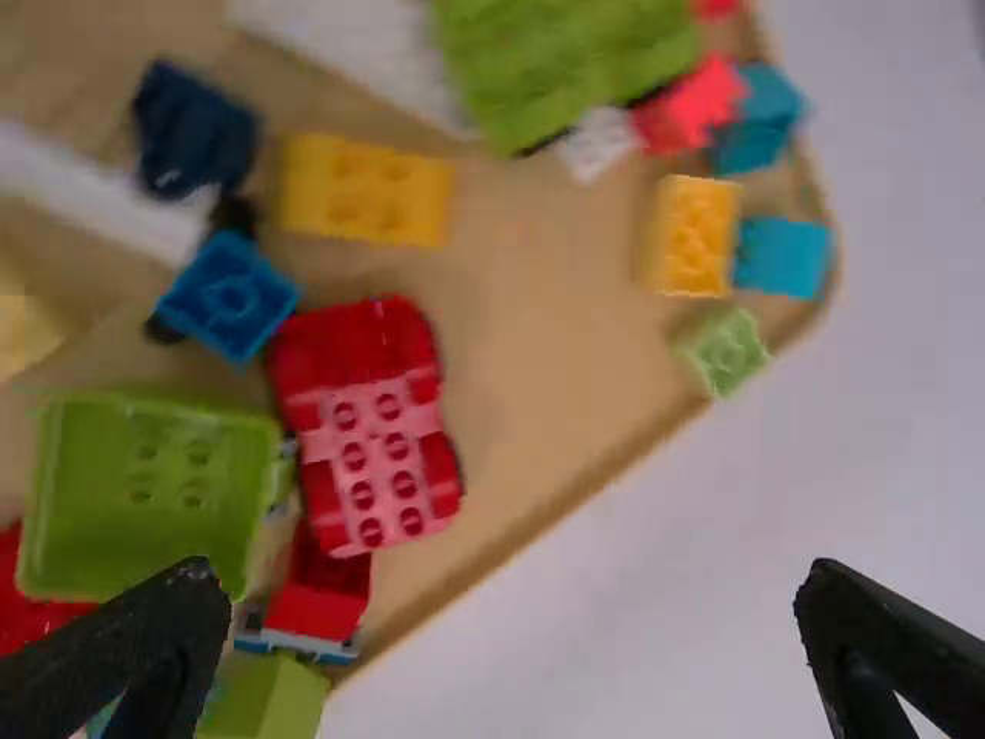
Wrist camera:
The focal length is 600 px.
[request] Reading the photo as a north-up map, which of the yellow brick at (365, 187) or the red car-shaped block at (373, 424) would you reach first when walking in from its northern edge?
[A] the yellow brick [B] the red car-shaped block
[reply] A
[request] Using screen coordinates where y increases downward, is the dy needed to move a cursor from the yellow brick at (365, 187) to the red car-shaped block at (373, 424) positive or negative?
[A] positive [B] negative
[reply] A
[request] Swiping the red car-shaped block at (373, 424) toward the gripper: left or right, from the camera's view?
[A] left [B] right
[reply] B
[request] Would moving the gripper left in the camera's view bring it closer to the red car-shaped block at (373, 424)?
[A] yes [B] no
[reply] A
